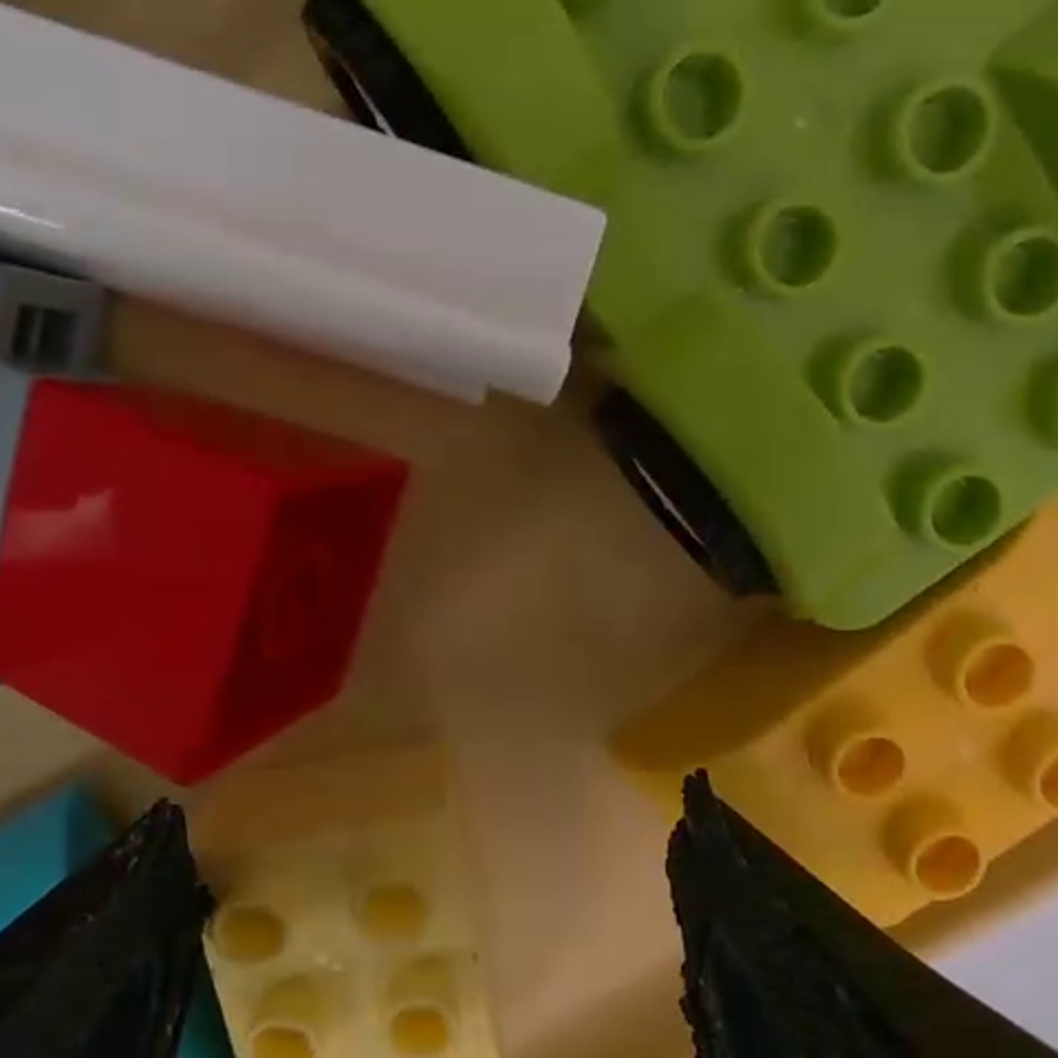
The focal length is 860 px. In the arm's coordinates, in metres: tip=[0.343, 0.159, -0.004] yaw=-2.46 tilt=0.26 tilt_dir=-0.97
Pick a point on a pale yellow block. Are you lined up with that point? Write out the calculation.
Pale yellow block: pixel (333, 940)
Where the gripper would land: (421, 836)
Offset right in the picture ≈ -0.010 m
Offset up in the picture ≈ -0.012 m
Picture right, in the arm's axes = (cos(yaw), sin(yaw)) = (cos(-2.46), sin(-2.46)) = (-0.777, -0.630)
Picture up, in the arm's axes = (-sin(yaw), cos(yaw)) = (0.630, -0.777)
Move = offset right · picture right + offset up · picture up = -0.010 · (-0.777, -0.630) + (-0.012) · (0.630, -0.777) = (0.000, 0.016) m
New position = tip + move = (0.343, 0.159) + (0.000, 0.016) = (0.343, 0.175) m
Length of the move = √(0.000² + 0.016²) = 0.016 m
Lined up (within 0.02 m)? 0.016 < 0.02, so yes
